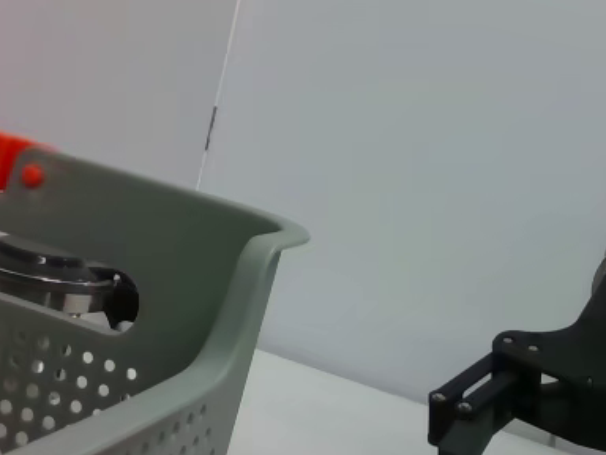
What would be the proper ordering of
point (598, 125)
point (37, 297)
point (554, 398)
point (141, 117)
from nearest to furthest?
point (554, 398) → point (37, 297) → point (598, 125) → point (141, 117)

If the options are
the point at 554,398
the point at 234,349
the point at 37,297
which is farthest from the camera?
the point at 37,297

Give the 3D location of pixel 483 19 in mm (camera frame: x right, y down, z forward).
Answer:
(159, -182, 847)

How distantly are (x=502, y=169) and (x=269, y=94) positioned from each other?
232 mm

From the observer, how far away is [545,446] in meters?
0.825

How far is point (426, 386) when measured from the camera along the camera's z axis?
0.873 m

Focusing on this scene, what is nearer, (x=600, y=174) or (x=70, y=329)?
(x=70, y=329)

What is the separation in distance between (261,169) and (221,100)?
3.03 inches

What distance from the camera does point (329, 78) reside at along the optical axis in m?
0.895

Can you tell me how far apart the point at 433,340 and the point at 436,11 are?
0.295 metres

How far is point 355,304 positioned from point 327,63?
0.734 ft

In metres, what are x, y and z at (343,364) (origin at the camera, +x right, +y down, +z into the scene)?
(0.038, 0.129, 0.899)

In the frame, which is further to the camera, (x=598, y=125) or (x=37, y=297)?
(x=598, y=125)

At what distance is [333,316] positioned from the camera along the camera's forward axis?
2.955 feet

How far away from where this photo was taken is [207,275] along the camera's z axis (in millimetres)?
364

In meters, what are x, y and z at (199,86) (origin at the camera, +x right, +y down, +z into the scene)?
(-0.097, -0.133, 0.927)

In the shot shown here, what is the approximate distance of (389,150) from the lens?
0.879 meters

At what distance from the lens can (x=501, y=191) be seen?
0.846 m

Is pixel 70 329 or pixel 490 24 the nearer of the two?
pixel 70 329

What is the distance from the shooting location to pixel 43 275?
513mm

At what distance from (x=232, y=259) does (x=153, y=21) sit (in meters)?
0.619

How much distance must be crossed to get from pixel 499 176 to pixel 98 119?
392mm

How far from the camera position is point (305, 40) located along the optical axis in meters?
0.902
